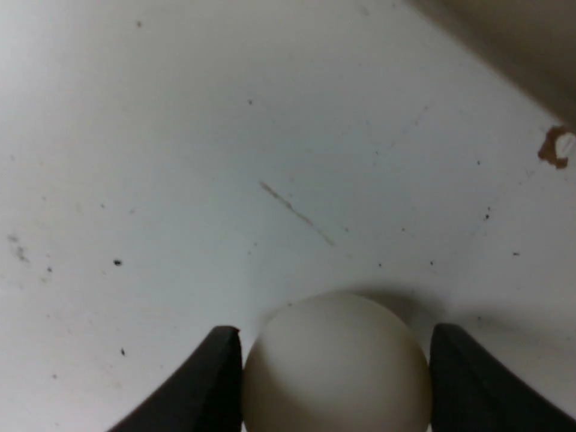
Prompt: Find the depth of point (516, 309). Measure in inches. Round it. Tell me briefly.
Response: About 5 in.

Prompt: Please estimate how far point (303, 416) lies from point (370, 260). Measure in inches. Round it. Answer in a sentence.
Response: That's roughly 2 in.

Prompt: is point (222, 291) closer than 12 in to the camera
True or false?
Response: true

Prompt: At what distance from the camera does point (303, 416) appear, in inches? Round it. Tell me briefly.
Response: Maybe 4 in.

